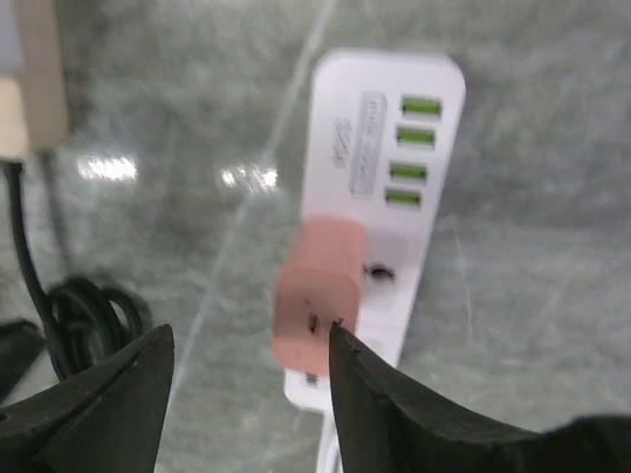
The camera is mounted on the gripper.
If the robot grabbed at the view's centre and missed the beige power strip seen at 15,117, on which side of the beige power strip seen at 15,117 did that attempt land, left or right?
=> Right
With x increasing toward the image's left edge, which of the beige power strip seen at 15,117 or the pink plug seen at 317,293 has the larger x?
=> The beige power strip
